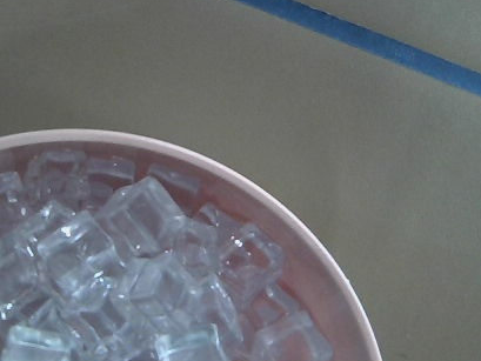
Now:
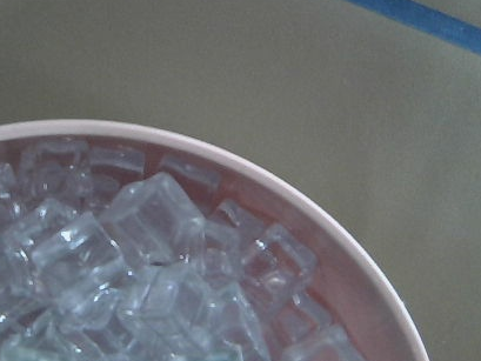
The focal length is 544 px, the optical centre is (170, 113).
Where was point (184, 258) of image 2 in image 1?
[168, 252]
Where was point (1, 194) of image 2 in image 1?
[10, 199]
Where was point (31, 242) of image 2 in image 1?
[35, 240]
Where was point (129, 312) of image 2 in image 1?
[121, 295]
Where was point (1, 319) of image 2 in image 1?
[9, 306]
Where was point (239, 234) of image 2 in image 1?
[217, 232]
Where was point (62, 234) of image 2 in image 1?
[63, 230]
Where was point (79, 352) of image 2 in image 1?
[78, 337]
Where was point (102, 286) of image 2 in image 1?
[97, 274]
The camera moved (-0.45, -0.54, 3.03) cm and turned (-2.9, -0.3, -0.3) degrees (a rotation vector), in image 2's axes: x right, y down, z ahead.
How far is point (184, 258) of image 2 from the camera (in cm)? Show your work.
Same point in image 1: (168, 252)
Lens distortion: small
Without the rotation = (168, 252) rotated by (2.9, 0.3, 0.3) degrees = (170, 223)
Shift in y = 223 − 258 = -35 px
Pixels from centre = 223 − 113 = 110 px
Depth = (focal length × move down − pixels from centre × move ahead) / shift = (544 × (-0.54) − 110 × 3.03) / (-35) = (-293.76 − 333.3) / (-35) = -627.06 / (-35) = 17.9 cm
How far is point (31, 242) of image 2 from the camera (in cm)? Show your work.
Same point in image 1: (35, 240)
Lens distortion: small
Without the rotation = (35, 240) rotated by (2.9, 0.3, 0.3) degrees = (39, 210)
Shift in y = 210 − 242 = -32 px
Pixels from centre = 210 − 113 = 97 px
Depth = (focal length × move down − pixels from centre × move ahead) / shift = (544 × (-0.54) − 97 × 3.03) / (-32) = (-293.76 − 293.91) / (-32) = -587.67 / (-32) = 18.4 cm
